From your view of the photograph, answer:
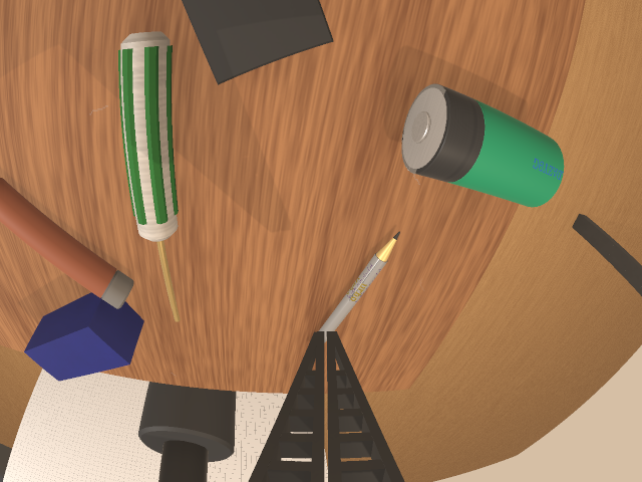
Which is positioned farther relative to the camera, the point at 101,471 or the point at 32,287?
the point at 101,471

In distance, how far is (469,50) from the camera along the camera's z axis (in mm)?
102

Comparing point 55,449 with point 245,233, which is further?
point 55,449

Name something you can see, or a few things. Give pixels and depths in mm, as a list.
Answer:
- screwdriver (149, 140): 93 mm
- marker (62, 248): 114 mm
- battery (479, 148): 92 mm
- block (85, 337): 123 mm
- pen (359, 287): 155 mm

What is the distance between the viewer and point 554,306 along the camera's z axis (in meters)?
1.390

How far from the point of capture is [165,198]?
0.109 metres

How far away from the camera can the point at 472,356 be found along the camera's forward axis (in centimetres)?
150.7

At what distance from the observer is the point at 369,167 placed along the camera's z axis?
12.7 cm

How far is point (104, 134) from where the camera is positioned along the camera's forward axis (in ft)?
0.340

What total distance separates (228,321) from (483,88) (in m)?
0.169

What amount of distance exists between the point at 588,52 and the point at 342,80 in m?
1.182

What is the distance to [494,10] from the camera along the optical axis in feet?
0.303

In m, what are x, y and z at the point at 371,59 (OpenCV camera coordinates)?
(0.018, -0.065, 0.103)

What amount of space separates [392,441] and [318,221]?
2543 millimetres

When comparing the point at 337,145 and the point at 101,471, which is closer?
the point at 337,145

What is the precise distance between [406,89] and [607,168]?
1432 millimetres

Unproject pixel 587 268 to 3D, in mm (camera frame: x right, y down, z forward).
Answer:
(1375, 142, 1265)

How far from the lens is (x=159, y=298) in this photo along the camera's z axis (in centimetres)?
15.4
